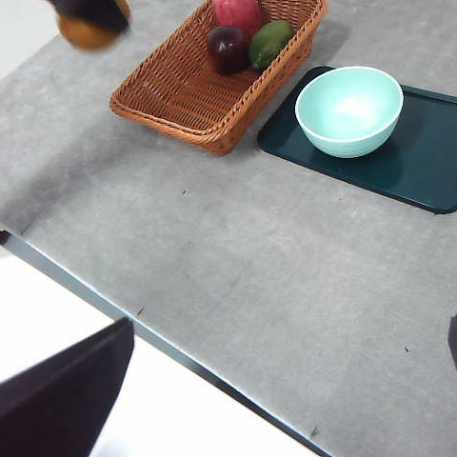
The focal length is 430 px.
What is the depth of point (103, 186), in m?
0.563
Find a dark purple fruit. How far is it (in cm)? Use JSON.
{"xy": [228, 42], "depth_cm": 58.4}
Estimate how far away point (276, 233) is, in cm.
47.4
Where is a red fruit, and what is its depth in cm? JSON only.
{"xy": [248, 21], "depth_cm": 61.6}
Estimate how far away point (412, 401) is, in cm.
36.1
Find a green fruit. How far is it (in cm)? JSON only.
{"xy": [269, 40], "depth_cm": 57.8}
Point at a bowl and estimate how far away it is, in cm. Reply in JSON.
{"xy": [347, 109], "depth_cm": 53.5}
